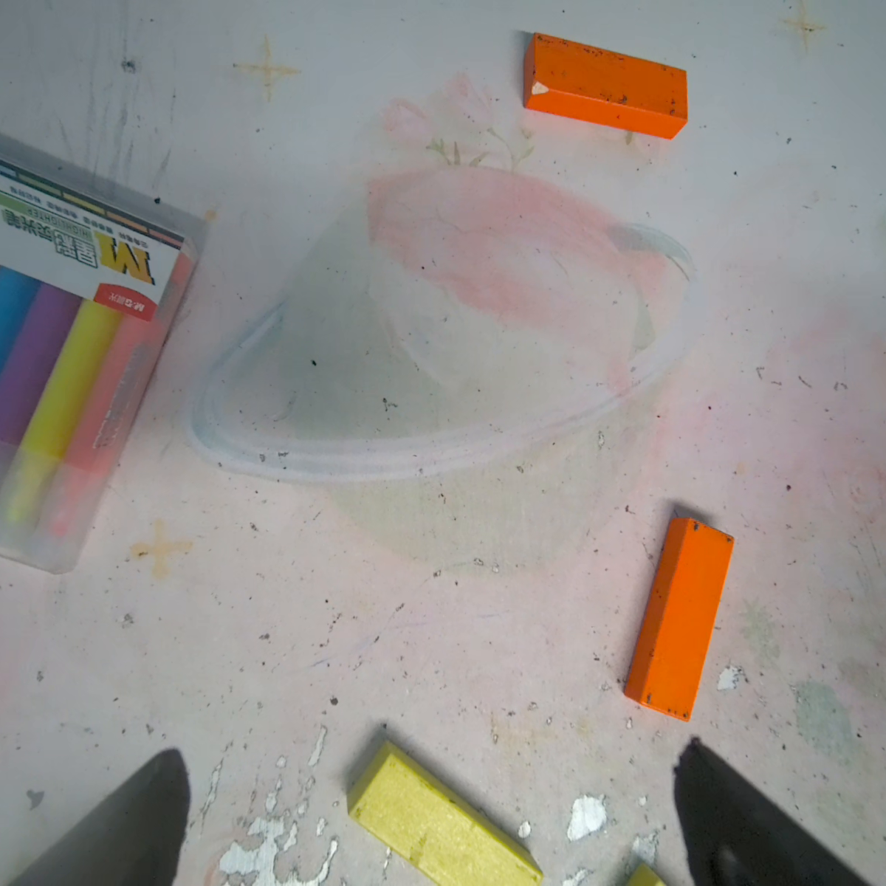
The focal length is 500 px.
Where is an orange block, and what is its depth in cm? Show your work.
Pixel: (591, 84)
Edges: (525, 68), (687, 105)
Size in pixels = √((687 - 525)² + (105 - 68)²) = 166 px
Real size ≈ 9.1 cm
Depth = focal length × real size / size in pixels = 500 × 9.1 / 166 = 27.4 cm
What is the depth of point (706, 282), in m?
0.278
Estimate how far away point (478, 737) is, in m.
0.233
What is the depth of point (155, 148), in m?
0.229
